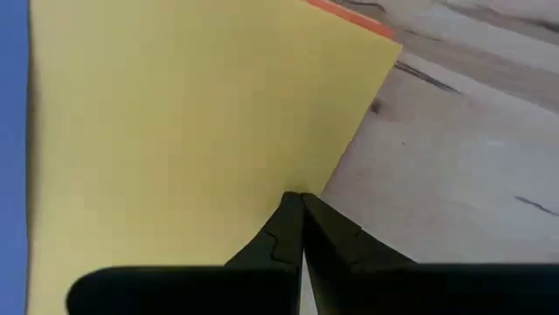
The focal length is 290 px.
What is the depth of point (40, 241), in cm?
12.8
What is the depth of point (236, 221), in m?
0.12
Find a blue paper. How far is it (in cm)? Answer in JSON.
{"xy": [14, 36], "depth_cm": 10.3}
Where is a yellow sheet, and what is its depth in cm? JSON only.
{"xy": [203, 96], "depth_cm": 10.7}
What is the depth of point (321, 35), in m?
0.10
